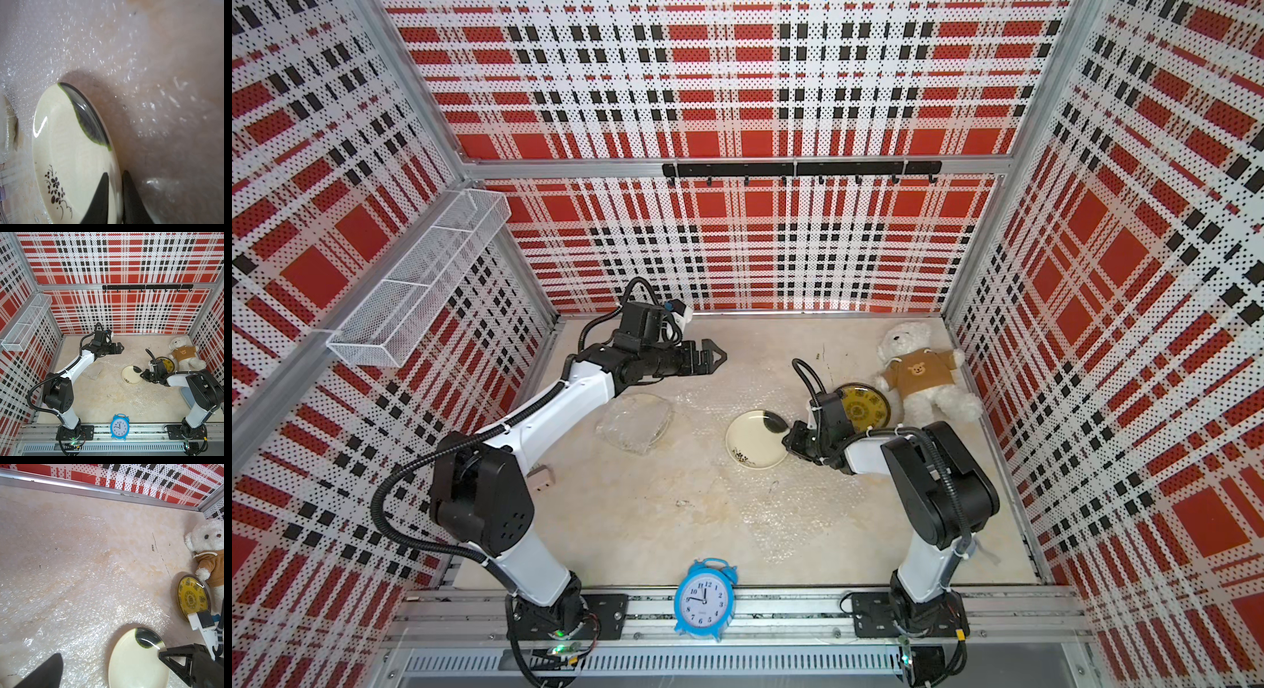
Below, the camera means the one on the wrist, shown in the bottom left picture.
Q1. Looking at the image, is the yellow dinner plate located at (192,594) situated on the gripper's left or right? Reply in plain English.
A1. In this image, the yellow dinner plate located at (192,594) sits on the gripper's right.

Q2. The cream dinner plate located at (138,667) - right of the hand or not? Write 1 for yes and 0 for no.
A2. 1

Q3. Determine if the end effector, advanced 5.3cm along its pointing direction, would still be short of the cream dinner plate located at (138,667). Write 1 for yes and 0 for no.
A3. 1

